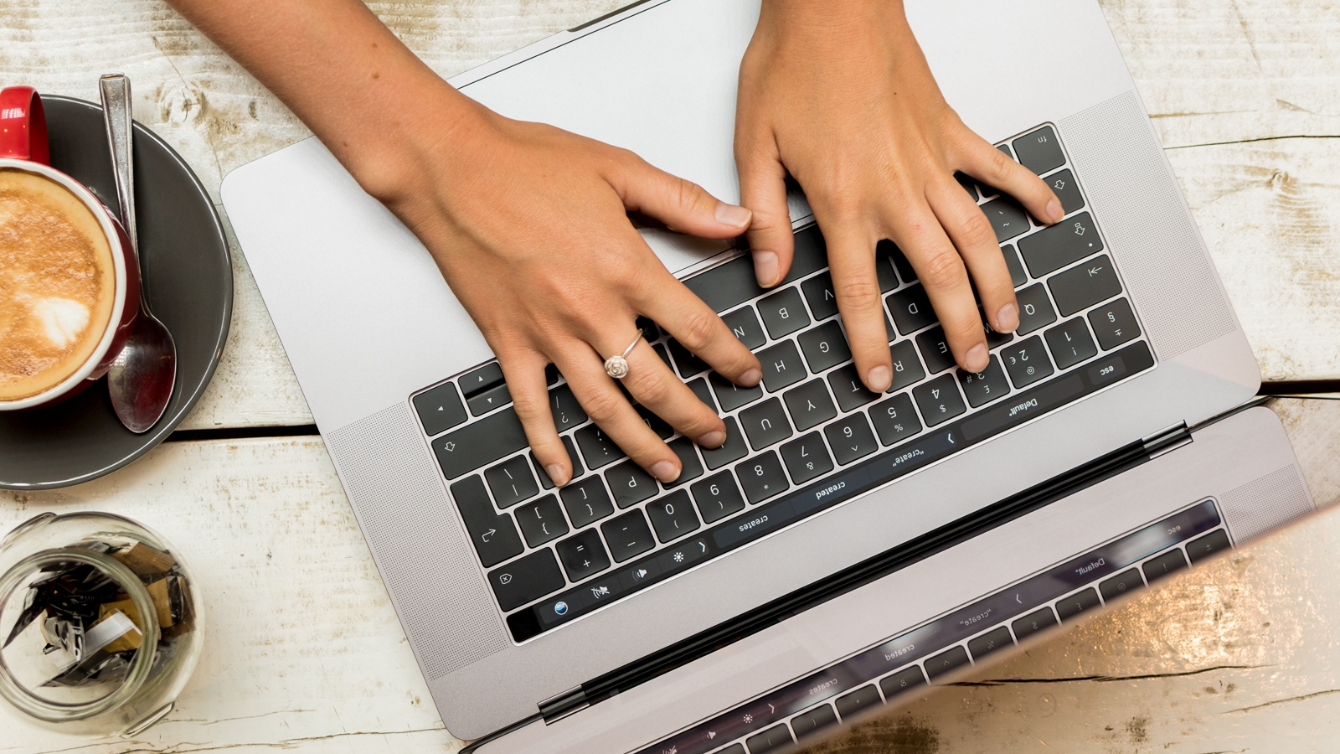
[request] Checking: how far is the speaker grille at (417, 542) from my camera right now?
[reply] It's 35.4 cm away.
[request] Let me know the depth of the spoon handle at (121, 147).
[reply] Maybe 36.6 cm.
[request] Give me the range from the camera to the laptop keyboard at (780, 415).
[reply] Approximately 34.9 cm.
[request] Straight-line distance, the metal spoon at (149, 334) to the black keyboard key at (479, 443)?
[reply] 14.1 cm or so.
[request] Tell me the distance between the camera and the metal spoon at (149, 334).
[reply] Estimated at 36.3 cm.
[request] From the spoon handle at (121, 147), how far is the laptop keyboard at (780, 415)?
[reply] They're about 28.5 cm apart.
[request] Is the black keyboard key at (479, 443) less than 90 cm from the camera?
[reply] Yes.
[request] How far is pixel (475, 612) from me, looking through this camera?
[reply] 35.4 cm or so.
